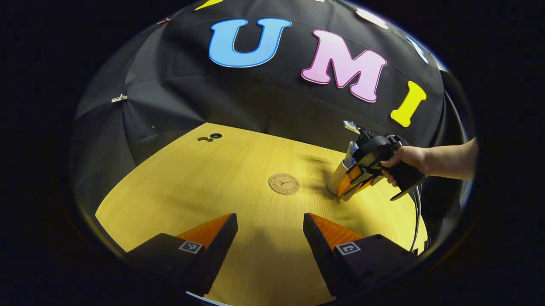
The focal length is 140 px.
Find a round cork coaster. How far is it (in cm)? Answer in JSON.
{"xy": [284, 184], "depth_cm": 37.3}
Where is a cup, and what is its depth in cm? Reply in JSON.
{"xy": [336, 178], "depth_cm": 36.0}
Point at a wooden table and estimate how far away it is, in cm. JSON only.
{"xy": [191, 191], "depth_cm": 27.7}
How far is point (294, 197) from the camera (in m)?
0.33
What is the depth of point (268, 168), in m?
0.43
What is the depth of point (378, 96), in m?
0.41
